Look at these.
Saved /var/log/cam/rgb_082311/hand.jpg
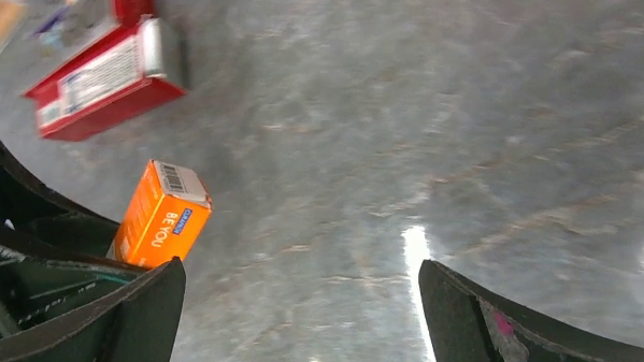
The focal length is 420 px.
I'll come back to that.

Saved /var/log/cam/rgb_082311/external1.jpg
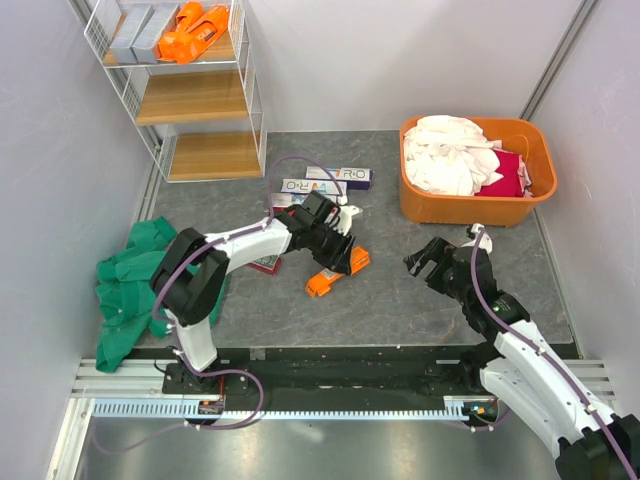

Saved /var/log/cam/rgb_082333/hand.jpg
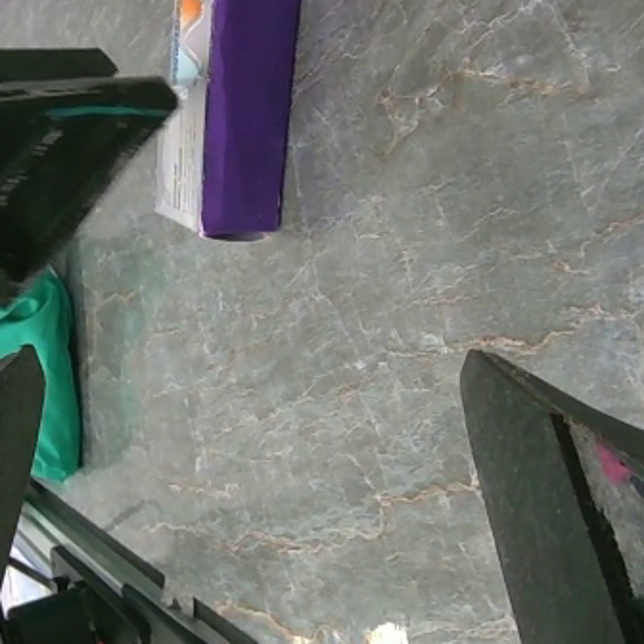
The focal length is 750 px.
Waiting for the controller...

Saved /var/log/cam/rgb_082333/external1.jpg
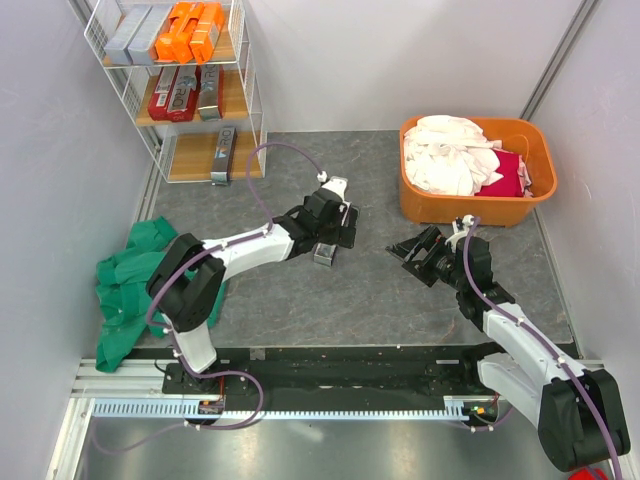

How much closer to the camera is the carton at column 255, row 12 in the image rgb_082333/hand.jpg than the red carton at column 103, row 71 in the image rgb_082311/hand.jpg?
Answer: 4.8 centimeters
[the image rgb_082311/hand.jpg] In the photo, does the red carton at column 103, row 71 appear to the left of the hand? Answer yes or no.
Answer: Yes
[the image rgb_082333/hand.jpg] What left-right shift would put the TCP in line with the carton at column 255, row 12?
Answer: Right by 0.1 centimeters
